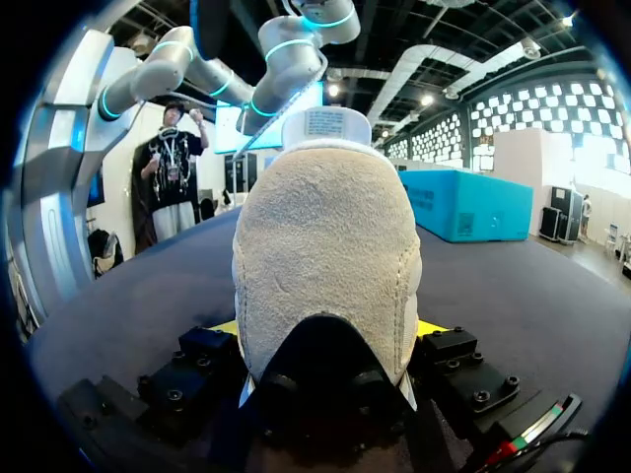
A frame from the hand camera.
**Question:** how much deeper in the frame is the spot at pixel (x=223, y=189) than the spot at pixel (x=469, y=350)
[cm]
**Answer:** about 395.3 cm

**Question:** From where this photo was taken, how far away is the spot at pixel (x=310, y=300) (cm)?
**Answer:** about 6.3 cm

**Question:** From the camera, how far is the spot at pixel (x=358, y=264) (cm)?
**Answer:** about 6.4 cm

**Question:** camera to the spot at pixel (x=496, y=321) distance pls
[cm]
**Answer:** about 13.6 cm

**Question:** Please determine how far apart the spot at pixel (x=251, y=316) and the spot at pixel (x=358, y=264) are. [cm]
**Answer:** about 4.2 cm

